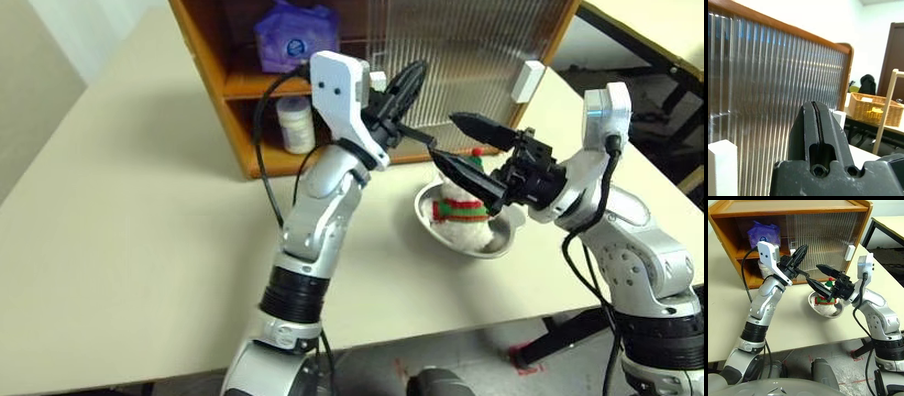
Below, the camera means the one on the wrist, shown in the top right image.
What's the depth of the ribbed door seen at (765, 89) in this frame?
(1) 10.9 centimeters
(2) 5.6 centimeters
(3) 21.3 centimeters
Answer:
(3) 21.3 centimeters
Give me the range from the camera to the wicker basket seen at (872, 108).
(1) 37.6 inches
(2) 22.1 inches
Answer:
(1) 37.6 inches
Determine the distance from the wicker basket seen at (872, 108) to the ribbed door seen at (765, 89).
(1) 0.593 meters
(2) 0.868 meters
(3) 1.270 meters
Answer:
(2) 0.868 meters
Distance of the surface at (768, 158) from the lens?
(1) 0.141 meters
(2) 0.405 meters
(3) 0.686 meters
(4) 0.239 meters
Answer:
(4) 0.239 meters
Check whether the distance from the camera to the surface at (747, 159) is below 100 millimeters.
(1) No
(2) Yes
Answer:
(1) No
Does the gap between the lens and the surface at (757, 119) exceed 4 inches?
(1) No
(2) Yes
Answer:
(2) Yes
